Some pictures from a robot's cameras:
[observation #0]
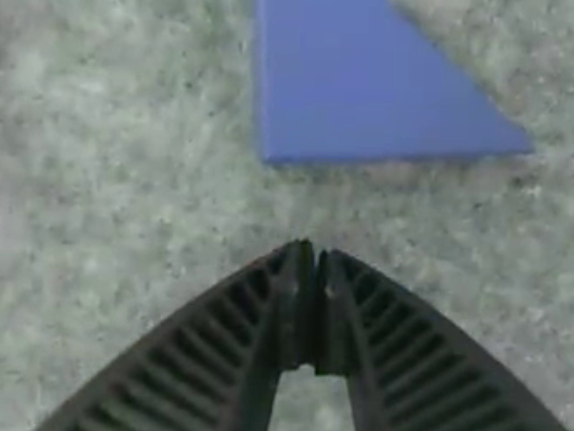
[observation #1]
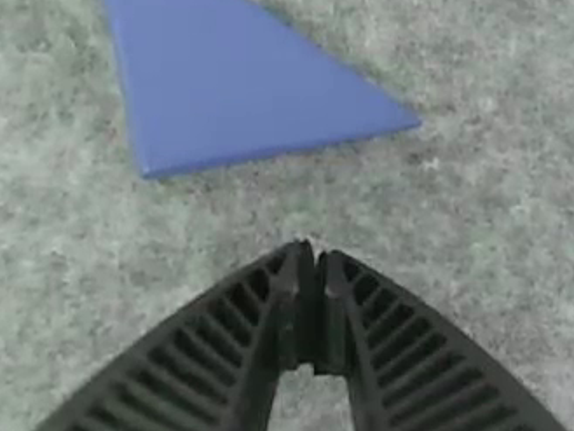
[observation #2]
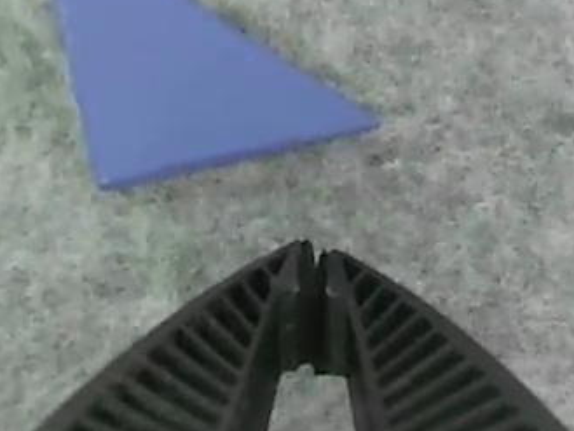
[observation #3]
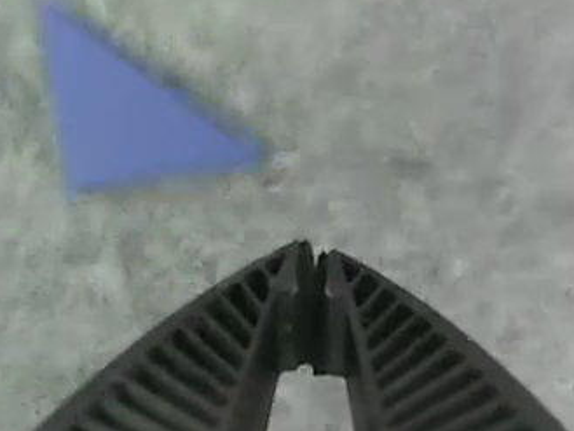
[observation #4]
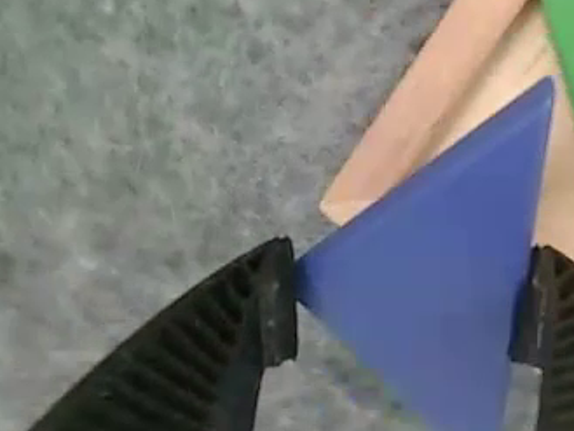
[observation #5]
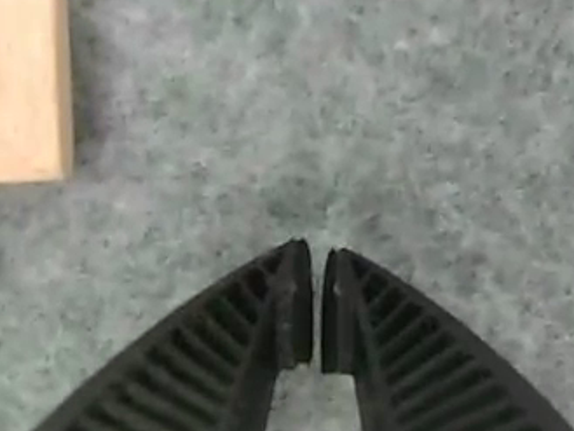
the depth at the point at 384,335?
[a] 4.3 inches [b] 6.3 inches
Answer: [a] 4.3 inches
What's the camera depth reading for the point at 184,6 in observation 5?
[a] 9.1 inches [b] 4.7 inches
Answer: [b] 4.7 inches
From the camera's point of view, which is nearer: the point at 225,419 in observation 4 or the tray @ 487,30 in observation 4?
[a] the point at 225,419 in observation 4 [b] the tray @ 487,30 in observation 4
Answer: [a] the point at 225,419 in observation 4
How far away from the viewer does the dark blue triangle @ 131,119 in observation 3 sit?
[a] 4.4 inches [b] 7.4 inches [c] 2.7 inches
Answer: [b] 7.4 inches
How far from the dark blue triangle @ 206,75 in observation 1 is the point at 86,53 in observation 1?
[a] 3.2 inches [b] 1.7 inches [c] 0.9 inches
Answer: [c] 0.9 inches
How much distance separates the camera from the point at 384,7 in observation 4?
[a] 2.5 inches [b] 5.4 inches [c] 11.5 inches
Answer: [b] 5.4 inches
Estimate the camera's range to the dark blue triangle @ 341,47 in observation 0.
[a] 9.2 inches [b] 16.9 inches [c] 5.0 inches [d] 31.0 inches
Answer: [c] 5.0 inches
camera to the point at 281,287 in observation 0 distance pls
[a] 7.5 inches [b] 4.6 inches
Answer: [b] 4.6 inches
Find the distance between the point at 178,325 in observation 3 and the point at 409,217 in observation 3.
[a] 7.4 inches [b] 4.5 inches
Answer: [b] 4.5 inches
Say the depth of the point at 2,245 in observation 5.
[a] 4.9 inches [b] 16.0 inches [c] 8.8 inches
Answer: [a] 4.9 inches
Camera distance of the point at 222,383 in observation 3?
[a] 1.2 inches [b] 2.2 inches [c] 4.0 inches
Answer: [c] 4.0 inches
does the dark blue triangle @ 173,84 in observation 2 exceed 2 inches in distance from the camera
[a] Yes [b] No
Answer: [a] Yes
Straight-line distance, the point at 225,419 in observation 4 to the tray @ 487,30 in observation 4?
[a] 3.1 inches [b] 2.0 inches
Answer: [a] 3.1 inches
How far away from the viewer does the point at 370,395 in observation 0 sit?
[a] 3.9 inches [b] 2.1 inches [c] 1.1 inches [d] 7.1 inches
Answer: [a] 3.9 inches
